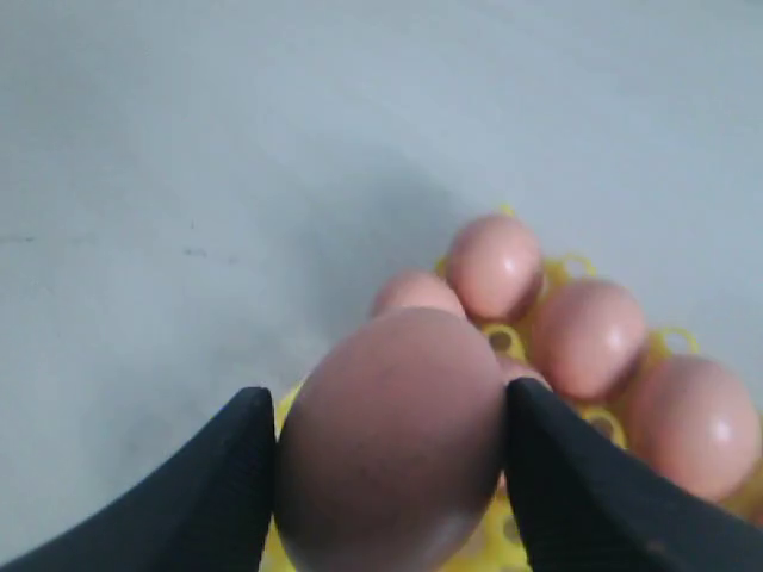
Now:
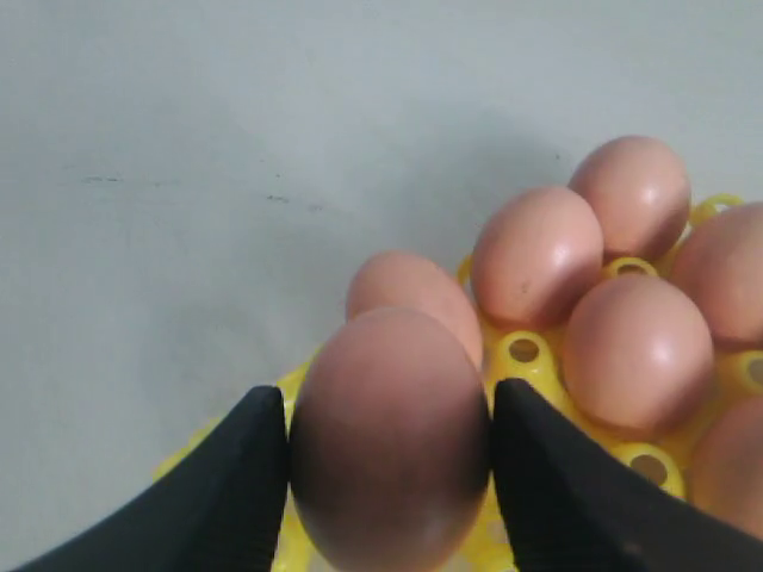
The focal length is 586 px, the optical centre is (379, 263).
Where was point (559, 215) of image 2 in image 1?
[434, 299]
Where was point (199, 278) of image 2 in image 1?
[128, 340]
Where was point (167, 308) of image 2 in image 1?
[100, 373]
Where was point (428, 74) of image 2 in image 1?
[329, 115]
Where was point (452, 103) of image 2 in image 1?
[353, 145]
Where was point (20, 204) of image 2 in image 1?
out of view
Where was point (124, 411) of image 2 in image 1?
[72, 479]
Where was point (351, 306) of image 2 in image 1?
hidden
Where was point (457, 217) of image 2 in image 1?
[362, 265]
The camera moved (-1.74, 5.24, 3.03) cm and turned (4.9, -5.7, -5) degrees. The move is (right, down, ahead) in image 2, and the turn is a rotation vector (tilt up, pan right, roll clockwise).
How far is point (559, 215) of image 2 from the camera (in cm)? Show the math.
In image 1: (434, 299)
Lens distortion: small
With the camera's turn undone = (434, 299) rotated by (-4.9, 5.7, 5) degrees = (489, 358)
Disparity in y = 358 - 215 = 143 px
Pixels from centre = 358 - 263 = 95 px
Depth = (focal length · move down - pixels from centre · move ahead) / disparity = (586 · 5.24 - 95 · 3.03) / 143 = (3070.64 - 287.85) / 143 = 2782.79 / 143 = 19.5 cm
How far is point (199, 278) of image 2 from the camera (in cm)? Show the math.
In image 1: (128, 340)
Lens distortion: small
With the camera's turn undone = (128, 340) rotated by (-4.9, 5.7, 5) degrees = (184, 369)
Disparity in y = 369 - 278 = 91 px
Pixels from centre = 369 - 263 = 106 px
Depth = (focal length · move down - pixels from centre · move ahead) / disparity = (586 · 5.24 - 106 · 3.03) / 91 = (3070.64 - 321.18) / 91 = 2749.46 / 91 = 30.2 cm
